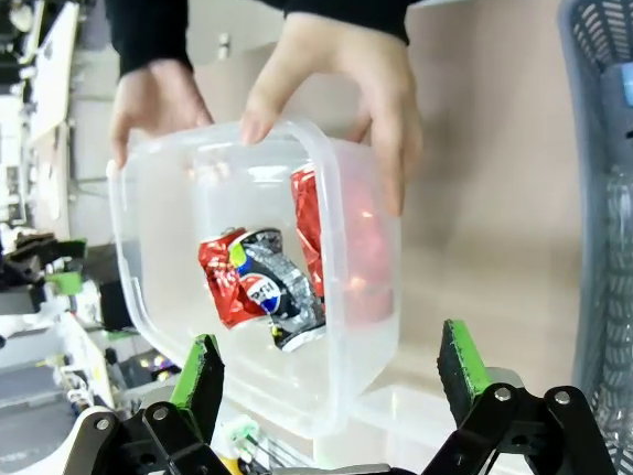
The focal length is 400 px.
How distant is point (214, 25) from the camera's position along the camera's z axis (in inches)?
79.30

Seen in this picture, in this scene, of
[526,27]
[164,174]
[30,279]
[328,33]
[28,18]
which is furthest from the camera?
[28,18]

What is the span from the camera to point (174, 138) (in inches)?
13.23

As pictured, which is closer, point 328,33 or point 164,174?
point 328,33

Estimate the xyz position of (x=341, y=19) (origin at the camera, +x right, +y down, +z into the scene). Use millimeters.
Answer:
(15, -137, 226)

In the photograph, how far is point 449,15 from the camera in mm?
327

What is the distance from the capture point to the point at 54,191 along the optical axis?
63.13 inches

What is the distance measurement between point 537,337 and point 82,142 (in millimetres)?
3575

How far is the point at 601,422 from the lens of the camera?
0.268 meters

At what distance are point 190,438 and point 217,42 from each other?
7.491ft

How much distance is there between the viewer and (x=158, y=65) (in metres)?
0.351

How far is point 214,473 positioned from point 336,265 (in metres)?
0.168

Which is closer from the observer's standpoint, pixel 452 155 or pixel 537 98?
pixel 537 98

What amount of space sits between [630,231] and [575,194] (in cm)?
5.7

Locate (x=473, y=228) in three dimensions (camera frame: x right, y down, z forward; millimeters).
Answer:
(143, -8, 346)

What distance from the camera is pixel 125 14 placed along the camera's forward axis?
337 mm

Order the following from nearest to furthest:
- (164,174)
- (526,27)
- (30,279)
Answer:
1. (526,27)
2. (30,279)
3. (164,174)

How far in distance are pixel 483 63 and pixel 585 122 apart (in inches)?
6.68

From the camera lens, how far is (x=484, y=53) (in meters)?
0.312

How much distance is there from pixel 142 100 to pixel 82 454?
0.350m

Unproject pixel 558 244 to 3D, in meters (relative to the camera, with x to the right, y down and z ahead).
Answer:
(0.202, 0.005, 0.292)

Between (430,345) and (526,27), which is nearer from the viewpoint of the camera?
(526,27)

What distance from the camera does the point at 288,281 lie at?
343mm
